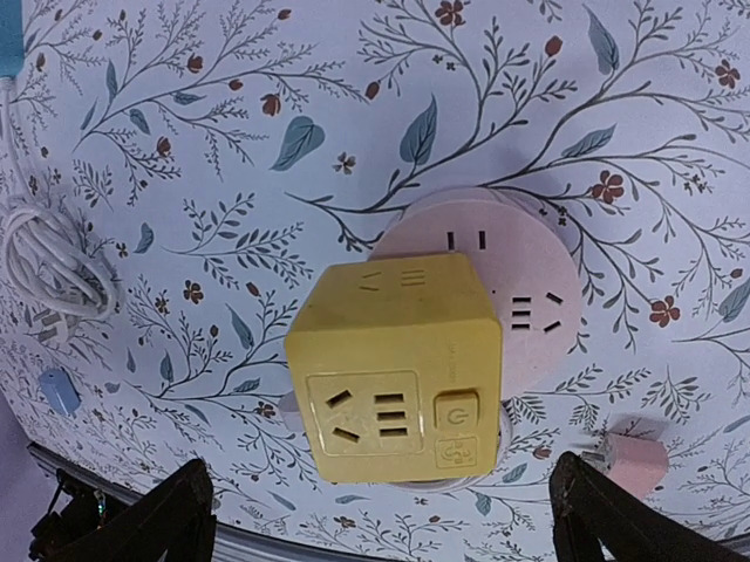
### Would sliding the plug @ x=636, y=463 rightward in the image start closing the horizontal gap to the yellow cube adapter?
No.

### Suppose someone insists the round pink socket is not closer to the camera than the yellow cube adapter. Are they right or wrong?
Right.

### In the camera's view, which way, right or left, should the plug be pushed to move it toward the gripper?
Left.

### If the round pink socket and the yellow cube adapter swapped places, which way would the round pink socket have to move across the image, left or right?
Left.

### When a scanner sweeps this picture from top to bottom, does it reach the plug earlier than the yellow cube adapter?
No.

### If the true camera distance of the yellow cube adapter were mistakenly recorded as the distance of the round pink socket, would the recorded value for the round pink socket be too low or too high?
Too low.

